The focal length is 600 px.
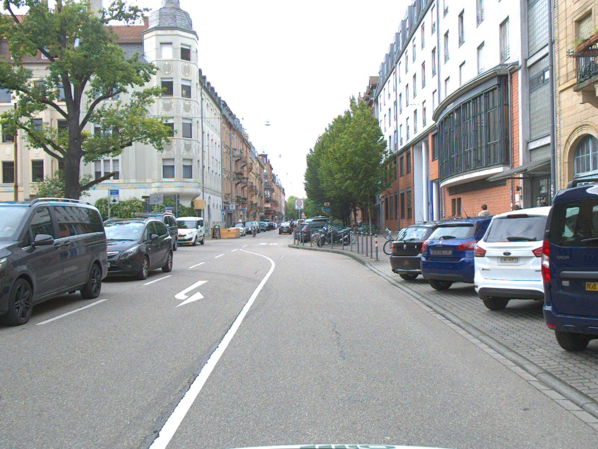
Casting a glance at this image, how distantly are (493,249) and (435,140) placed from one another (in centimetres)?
3408

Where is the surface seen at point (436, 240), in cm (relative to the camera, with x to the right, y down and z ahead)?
(275, 31, 1200)

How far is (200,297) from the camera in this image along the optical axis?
12.1 metres

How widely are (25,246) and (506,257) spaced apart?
7396 millimetres

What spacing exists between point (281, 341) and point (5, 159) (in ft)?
188

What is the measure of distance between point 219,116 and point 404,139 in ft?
112

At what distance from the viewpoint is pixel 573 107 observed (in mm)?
19881

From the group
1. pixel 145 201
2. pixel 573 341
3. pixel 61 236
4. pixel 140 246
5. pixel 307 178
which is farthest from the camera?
pixel 307 178

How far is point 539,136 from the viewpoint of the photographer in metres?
23.7

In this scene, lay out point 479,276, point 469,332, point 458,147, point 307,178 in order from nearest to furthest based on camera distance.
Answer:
1. point 469,332
2. point 479,276
3. point 458,147
4. point 307,178

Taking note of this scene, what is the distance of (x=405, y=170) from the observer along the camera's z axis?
2101 inches

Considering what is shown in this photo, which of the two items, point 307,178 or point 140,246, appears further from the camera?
point 307,178

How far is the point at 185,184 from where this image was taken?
57.0m

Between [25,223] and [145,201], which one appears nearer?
[25,223]

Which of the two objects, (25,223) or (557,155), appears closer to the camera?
(25,223)

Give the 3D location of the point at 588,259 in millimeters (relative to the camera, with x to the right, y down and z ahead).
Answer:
(2889, 331, 5954)

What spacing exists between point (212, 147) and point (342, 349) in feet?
223

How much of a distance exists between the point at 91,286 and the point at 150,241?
502 cm

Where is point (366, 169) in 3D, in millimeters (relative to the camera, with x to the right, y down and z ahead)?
(5813, -4541, 52237)

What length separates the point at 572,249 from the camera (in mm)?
5931

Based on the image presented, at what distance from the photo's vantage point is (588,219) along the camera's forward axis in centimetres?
594

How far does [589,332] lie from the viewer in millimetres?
6451

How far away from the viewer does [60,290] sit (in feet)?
35.4
